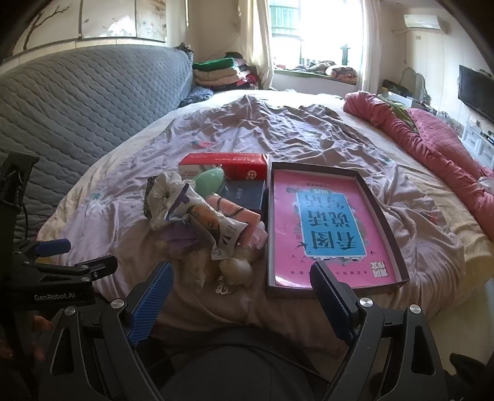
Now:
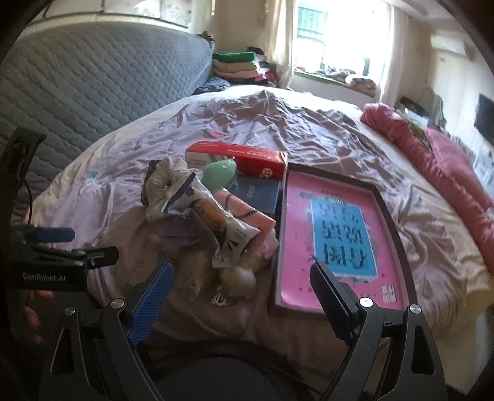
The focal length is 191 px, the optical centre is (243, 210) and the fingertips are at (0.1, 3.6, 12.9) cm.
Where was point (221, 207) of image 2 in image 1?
[213, 209]
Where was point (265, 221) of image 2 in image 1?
[251, 216]
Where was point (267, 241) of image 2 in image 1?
[256, 233]
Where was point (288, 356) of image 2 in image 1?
[291, 334]
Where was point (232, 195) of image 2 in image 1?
[222, 198]
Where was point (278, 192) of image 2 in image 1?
[263, 190]
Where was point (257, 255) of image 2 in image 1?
[249, 246]
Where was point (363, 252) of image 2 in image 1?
[350, 234]
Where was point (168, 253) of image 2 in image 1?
[174, 255]
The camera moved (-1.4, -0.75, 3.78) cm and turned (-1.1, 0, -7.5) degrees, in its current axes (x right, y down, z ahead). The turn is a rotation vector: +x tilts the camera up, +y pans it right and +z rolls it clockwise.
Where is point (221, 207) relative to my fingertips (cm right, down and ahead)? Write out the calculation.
Match in image 1: (213, 209)
Lens distortion: small
Corrected for the turn = (213, 209) rotated by (1.1, 0, 7.5) degrees = (214, 201)
Shift in x = 214 - 221 = -7 px, too small to triangulate
Estimated depth: about 20.4 cm
Right of the camera = (x - centre x) * depth / focal length = (221 - 243) * 20.4 / 191 = -2.3 cm
Down from the camera = (y - centre y) * depth / focal length = (207 - 210) * 20.4 / 191 = -0.3 cm
Offset = (right, down, depth) - fingertips = (-2.3, -0.3, 20.4) - (0.1, 3.6, 12.9) = (-2.4, -3.9, 7.5) cm
Between the fingers? no
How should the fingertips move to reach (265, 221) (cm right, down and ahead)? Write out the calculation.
Match in image 1: (251, 216)
Lens distortion: small
Corrected for the turn = (251, 216) rotated by (1.1, 0, 7.5) degrees = (250, 213)
Shift in x = 250 - 265 = -15 px
Pixels from centre = 250 - 243 = 7 px
Depth = (focal length * move right - pixels from centre * move ahead) / shift = (191 * (-1.4) - 7 * 3.78) / (-15) = (-267.4 - 26.46) / (-15) = -293.86 / (-15) = 19.6 cm
Right of the camera = (x - centre x) * depth / focal length = (265 - 243) * 19.6 / 191 = 2.3 cm
Down from the camera = (y - centre y) * depth / focal length = (221 - 210) * 19.6 / 191 = 1.1 cm
Offset = (right, down, depth) - fingertips = (2.3, 1.1, 19.6) - (0.1, 3.6, 12.9) = (2.2, -2.5, 6.7) cm
Between the fingers? no
